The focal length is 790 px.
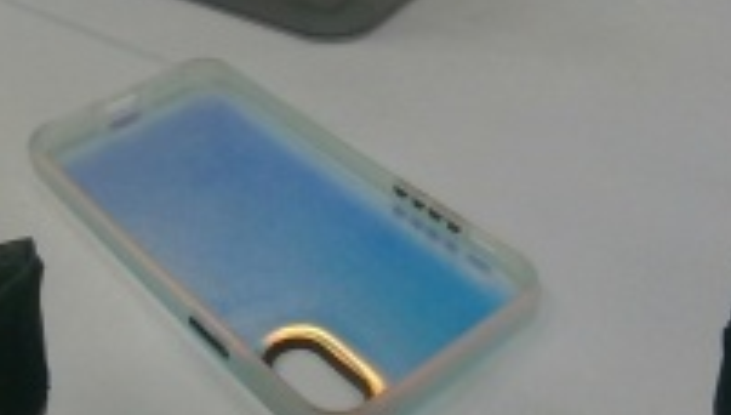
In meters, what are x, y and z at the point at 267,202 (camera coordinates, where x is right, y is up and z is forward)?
(-0.029, 0.001, 0.229)

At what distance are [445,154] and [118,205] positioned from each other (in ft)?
0.33

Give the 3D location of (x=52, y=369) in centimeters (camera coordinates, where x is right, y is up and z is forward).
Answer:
(-7.5, -3.9, 18.3)

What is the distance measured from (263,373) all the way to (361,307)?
0.03 metres

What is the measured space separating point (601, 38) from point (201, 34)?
0.15 metres

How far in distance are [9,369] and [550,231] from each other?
171mm

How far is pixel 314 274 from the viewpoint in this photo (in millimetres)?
207

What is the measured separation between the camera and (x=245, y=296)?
20.1 cm

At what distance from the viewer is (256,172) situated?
9.38 inches

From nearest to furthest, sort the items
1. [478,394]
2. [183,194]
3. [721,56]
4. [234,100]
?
[478,394] → [183,194] → [234,100] → [721,56]

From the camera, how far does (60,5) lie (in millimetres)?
319

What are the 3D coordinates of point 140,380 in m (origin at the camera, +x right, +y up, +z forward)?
(-0.053, -0.041, 0.182)

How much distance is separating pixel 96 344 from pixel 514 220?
0.387 feet

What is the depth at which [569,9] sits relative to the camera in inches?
12.67

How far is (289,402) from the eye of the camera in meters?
0.17

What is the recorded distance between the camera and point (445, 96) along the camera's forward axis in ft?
0.90

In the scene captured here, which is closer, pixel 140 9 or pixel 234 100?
pixel 234 100

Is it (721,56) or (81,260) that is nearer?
(81,260)

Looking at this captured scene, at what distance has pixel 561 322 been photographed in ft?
0.65

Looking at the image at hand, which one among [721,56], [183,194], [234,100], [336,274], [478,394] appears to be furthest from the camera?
[721,56]

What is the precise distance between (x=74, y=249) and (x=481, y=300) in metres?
0.11

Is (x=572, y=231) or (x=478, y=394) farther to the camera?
(x=572, y=231)

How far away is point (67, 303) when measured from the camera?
198 millimetres
